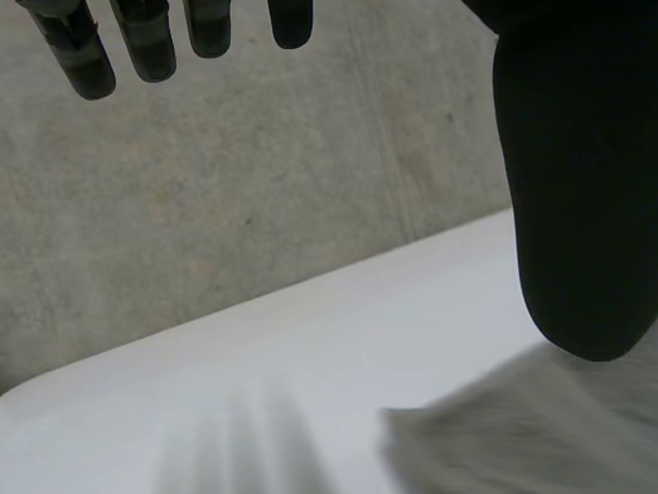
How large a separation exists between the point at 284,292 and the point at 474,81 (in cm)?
39.3

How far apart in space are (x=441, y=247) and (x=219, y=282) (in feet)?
0.955

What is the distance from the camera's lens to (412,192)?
0.691 meters

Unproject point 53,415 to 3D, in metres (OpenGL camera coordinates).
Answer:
(-0.265, -0.162, -0.465)

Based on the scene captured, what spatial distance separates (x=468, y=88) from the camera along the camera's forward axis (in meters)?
0.689

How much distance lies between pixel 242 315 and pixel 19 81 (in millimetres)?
381

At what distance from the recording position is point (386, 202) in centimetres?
68.3

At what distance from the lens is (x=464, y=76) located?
68.5 centimetres

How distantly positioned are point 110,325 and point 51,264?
10.5cm

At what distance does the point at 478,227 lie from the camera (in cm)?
68.5

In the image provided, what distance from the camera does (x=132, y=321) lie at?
0.624m

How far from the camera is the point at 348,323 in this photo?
0.499 m

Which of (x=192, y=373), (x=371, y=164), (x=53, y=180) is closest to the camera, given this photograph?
(x=192, y=373)

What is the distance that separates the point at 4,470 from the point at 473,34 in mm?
721

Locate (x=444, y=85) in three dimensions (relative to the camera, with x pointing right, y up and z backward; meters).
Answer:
(0.158, 0.223, -0.680)

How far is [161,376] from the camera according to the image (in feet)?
1.606

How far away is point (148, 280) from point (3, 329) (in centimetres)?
18.2

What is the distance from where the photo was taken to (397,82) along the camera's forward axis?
664 mm

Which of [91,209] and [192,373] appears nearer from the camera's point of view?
[192,373]

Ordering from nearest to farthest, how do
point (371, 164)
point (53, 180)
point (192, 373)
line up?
point (192, 373) < point (53, 180) < point (371, 164)

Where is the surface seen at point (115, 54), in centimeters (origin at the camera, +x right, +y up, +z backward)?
(-25.6, 23.1, -57.4)

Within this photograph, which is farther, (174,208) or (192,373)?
(174,208)

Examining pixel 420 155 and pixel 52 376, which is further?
pixel 420 155
